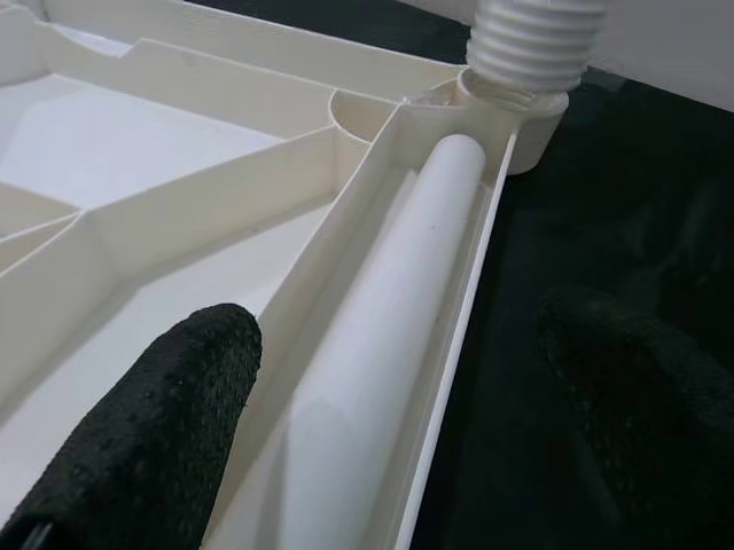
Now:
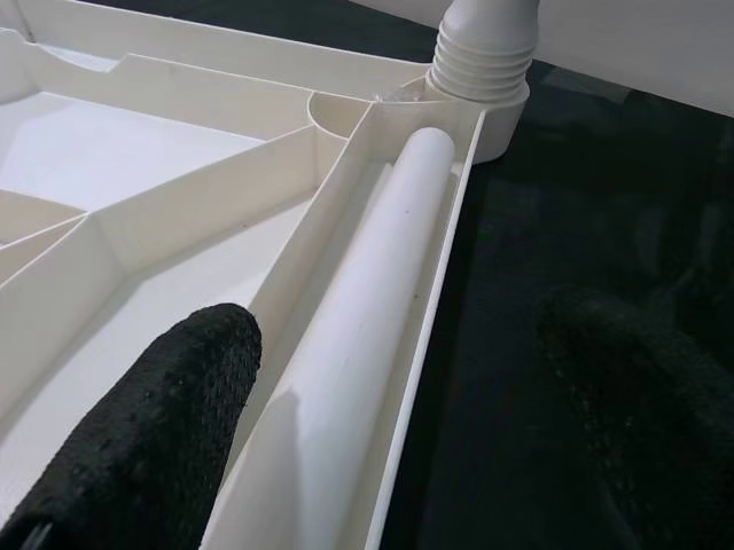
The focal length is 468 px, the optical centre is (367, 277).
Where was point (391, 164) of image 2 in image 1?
[416, 172]
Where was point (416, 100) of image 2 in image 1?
[446, 104]
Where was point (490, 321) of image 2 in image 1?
[517, 353]
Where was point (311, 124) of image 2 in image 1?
[332, 124]
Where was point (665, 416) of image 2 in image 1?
on the gripper
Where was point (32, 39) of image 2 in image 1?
[47, 18]
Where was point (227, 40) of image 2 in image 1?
[248, 30]
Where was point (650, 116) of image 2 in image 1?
[694, 133]
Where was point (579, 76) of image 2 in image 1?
[618, 86]
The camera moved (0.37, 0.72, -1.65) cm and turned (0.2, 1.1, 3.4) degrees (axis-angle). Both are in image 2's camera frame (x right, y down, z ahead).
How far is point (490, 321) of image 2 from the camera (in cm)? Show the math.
Same point in image 1: (517, 353)
Lens distortion: small
Corrected for the turn = (517, 353) rotated by (-0.2, -1.1, -3.4) degrees = (511, 345)
Shift in y = 345 - 321 = 24 px
Pixels from centre = 345 - 277 = 68 px
Depth = (focal length * move down - pixels from centre * move ahead) / shift = (468 * 0.72 - 68 * (-1.65)) / 24 = (336.96 - (-112.2)) / 24 = 449.16 / 24 = 18.7 cm
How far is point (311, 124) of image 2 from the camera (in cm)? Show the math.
Same point in image 1: (332, 124)
Lens distortion: small
Corrected for the turn = (332, 124) rotated by (-0.2, -1.1, -3.4) degrees = (314, 128)
Shift in y = 128 - 124 = 4 px, too small to triangulate
Estimated depth: about 21.2 cm
